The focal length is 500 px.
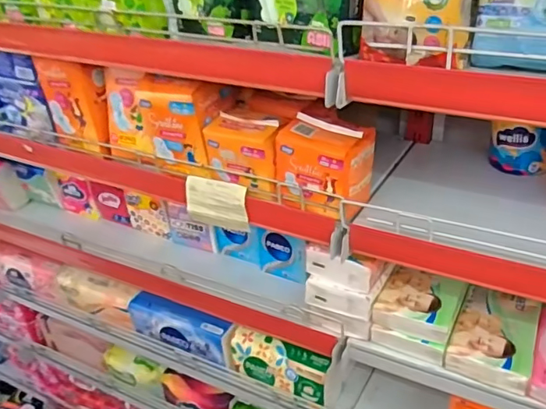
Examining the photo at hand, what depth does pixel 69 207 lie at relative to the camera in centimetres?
109.4

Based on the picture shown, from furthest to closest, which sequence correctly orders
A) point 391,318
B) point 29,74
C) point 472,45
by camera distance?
1. point 29,74
2. point 391,318
3. point 472,45

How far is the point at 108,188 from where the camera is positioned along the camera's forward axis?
1.02 m

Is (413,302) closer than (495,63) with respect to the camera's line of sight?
No

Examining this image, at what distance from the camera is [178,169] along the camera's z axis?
745 millimetres

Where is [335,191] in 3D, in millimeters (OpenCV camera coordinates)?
(78, -16, 604)

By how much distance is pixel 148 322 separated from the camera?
3.237ft

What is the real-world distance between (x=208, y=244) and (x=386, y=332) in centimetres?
38.8

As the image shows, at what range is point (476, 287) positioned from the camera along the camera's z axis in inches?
28.91

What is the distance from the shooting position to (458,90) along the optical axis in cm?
75.7

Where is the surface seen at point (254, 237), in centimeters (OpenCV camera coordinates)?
(-2.9, 5.6, 86.5)

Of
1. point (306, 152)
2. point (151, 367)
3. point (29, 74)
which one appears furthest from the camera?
point (151, 367)

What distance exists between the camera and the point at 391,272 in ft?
2.41

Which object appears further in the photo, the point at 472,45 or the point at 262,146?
the point at 262,146

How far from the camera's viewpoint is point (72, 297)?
3.634 feet

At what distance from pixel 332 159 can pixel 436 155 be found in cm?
34.8

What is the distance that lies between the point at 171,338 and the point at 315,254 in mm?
417

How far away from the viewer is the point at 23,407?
60.99 inches

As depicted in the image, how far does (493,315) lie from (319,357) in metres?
0.29

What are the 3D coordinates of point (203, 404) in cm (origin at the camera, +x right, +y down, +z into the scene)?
(-13.9, 41.0, 104.7)

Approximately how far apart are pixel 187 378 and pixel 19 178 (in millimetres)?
548

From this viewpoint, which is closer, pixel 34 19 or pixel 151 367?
pixel 34 19

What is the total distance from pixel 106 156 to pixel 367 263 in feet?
1.47
